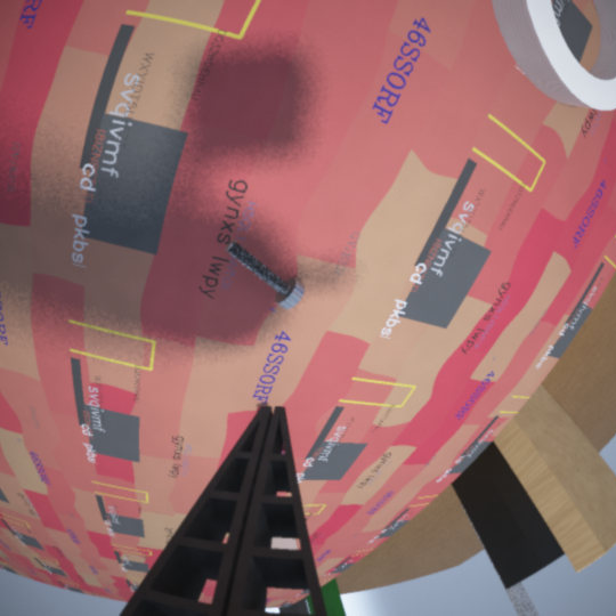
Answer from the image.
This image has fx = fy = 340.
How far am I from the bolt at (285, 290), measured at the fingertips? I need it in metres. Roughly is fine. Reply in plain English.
The bolt at (285, 290) lies roughly 0.07 m from the fingertips.
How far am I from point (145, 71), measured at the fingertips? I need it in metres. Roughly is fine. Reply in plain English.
Point (145, 71) lies roughly 0.13 m from the fingertips.
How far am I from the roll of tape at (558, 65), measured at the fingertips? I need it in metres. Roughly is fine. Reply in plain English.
The roll of tape at (558, 65) lies roughly 0.19 m from the fingertips.
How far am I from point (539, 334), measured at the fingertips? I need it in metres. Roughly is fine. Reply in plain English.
Point (539, 334) lies roughly 0.23 m from the fingertips.
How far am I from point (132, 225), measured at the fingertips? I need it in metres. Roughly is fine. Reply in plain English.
Point (132, 225) lies roughly 0.10 m from the fingertips.
